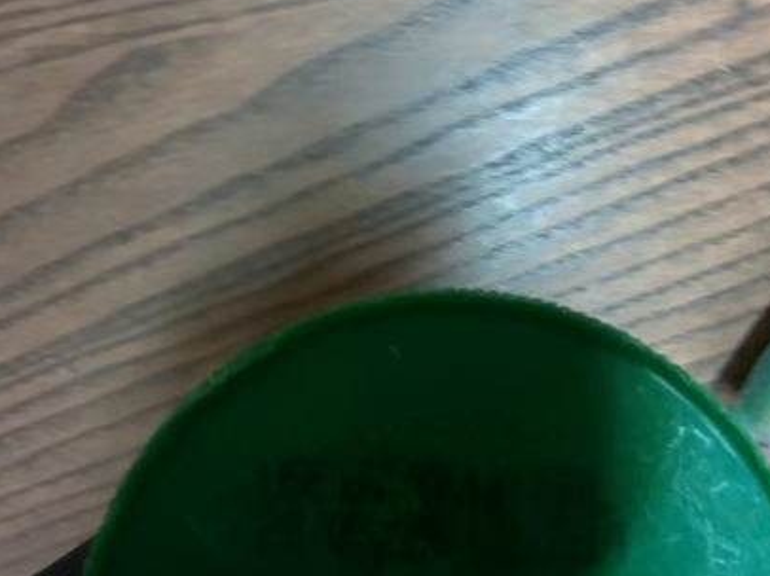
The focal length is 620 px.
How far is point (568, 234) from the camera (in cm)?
15.2
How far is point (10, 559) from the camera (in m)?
0.151
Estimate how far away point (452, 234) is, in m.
0.151
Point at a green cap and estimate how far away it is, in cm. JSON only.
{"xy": [450, 470], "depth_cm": 5.7}
